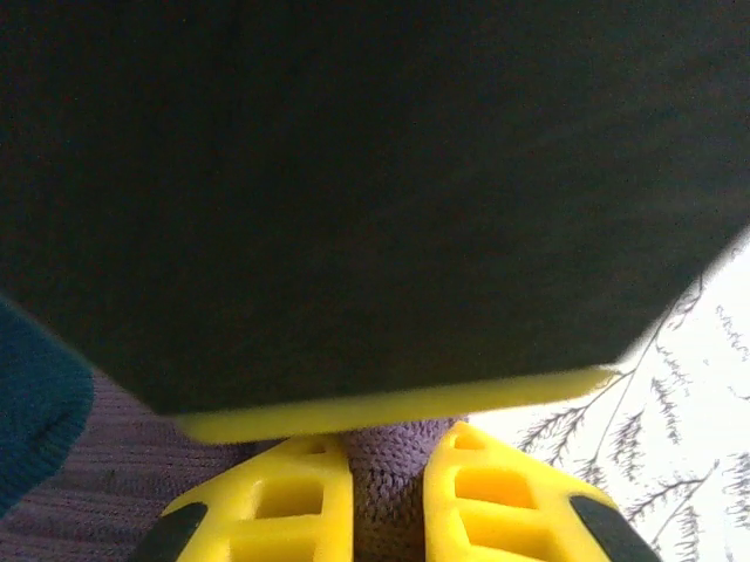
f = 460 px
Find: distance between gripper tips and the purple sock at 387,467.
2.1cm
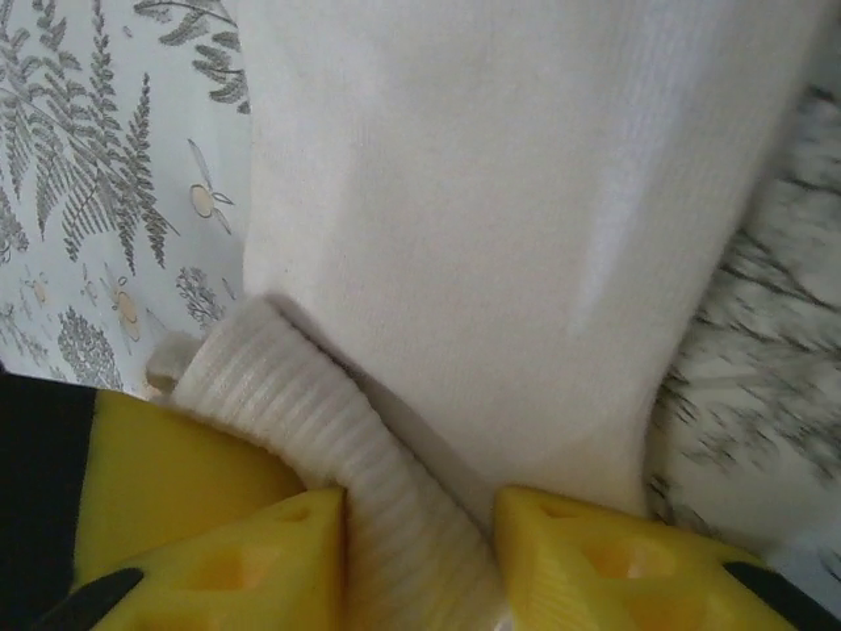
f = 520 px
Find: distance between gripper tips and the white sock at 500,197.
5.7cm
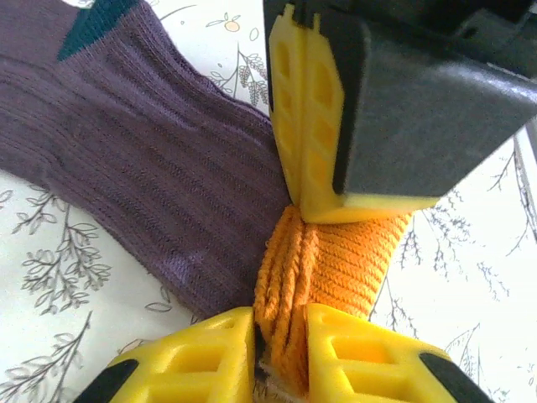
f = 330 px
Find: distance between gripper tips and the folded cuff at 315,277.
1.7cm
